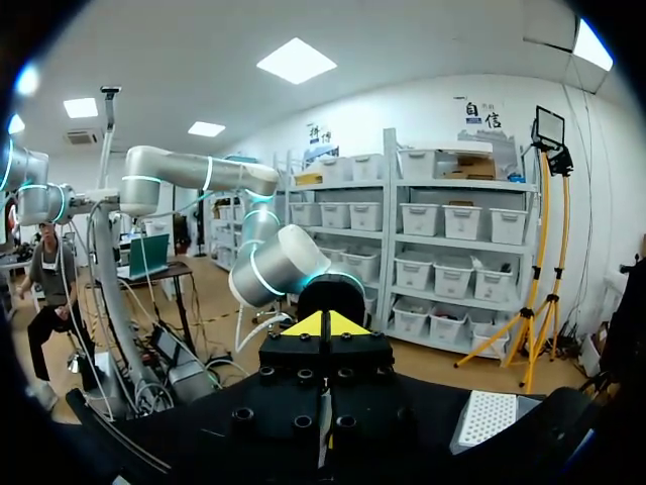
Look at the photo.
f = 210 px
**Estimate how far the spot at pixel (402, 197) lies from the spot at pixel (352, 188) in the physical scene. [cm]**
57.8 centimeters

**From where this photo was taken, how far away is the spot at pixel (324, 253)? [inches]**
76.4 inches

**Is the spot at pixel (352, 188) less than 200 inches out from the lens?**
Yes

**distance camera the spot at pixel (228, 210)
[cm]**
339.2 centimeters

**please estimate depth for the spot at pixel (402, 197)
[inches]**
65.2 inches

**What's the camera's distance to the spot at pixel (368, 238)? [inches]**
84.6 inches

